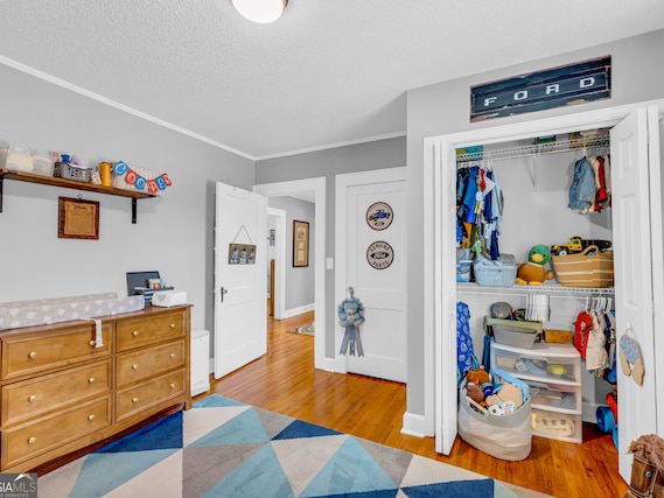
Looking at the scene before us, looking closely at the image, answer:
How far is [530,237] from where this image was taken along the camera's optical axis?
273cm

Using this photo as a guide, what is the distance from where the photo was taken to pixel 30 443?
1820 millimetres

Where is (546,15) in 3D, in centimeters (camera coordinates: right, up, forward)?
(110, 120, 167)

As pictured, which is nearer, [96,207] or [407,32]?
[407,32]

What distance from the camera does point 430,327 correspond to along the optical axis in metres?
2.25

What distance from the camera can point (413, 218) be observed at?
2.37 metres

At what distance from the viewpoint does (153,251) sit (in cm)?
300

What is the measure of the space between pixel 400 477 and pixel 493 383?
976 mm

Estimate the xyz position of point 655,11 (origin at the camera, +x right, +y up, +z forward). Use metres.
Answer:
(1.62, 1.19, 1.62)

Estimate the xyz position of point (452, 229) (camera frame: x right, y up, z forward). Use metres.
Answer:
(0.86, 0.14, 2.32)

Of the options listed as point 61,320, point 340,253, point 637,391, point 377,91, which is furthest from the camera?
point 340,253

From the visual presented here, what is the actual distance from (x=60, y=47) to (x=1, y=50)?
0.38m

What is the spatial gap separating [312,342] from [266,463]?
2716 mm

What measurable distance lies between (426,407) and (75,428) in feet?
7.34

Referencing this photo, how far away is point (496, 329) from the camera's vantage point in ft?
8.59

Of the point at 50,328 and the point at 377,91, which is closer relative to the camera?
the point at 50,328

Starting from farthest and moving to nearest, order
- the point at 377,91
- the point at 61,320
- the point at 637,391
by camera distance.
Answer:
the point at 377,91
the point at 61,320
the point at 637,391

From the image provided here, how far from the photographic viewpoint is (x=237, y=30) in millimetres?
1805

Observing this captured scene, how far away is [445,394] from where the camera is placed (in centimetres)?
214

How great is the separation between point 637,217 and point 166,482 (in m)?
2.89

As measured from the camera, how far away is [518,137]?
80.9 inches

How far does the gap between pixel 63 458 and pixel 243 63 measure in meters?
2.74

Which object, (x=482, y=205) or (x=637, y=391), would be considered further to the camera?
(x=482, y=205)
